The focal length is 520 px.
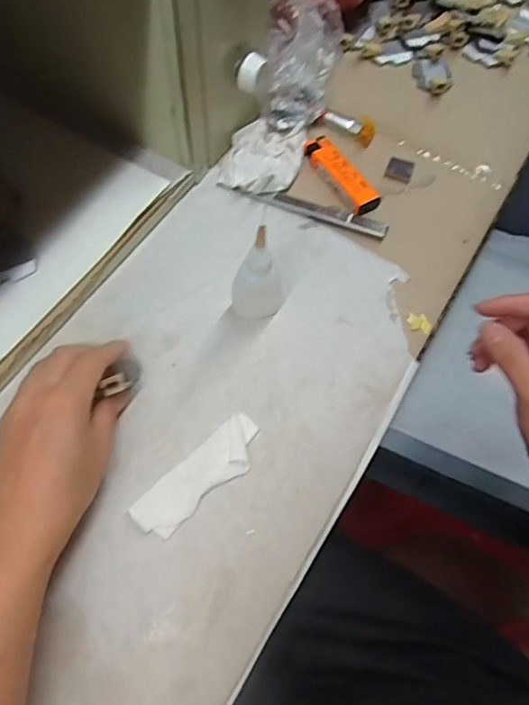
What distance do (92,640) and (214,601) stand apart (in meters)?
0.070

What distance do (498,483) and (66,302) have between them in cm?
38.6

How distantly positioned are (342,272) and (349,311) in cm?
3.4

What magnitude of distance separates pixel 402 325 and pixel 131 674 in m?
0.279

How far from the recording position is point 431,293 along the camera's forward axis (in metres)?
0.390

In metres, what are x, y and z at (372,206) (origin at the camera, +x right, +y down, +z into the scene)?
(0.086, -0.117, 0.423)

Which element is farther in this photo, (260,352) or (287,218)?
(287,218)

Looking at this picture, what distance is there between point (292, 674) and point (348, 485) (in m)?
0.149

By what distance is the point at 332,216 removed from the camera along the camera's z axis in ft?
1.361

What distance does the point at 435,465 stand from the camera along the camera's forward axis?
1.526 ft

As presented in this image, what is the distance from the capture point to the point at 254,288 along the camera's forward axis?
0.340 metres

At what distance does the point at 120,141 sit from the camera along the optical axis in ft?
1.356

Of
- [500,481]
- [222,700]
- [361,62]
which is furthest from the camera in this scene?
[361,62]

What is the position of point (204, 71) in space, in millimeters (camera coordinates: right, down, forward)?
(-42, -195, 364)

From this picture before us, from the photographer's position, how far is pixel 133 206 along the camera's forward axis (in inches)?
15.39

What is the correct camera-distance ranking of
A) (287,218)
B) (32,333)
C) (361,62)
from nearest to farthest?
(32,333)
(287,218)
(361,62)

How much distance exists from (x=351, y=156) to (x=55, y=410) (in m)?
0.333

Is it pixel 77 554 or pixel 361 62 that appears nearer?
pixel 77 554

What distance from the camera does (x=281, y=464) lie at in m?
0.323

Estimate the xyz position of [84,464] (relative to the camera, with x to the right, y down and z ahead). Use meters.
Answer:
(-0.100, 0.062, 0.283)

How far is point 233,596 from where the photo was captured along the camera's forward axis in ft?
0.957

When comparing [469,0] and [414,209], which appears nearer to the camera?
[414,209]

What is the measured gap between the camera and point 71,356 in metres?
0.304
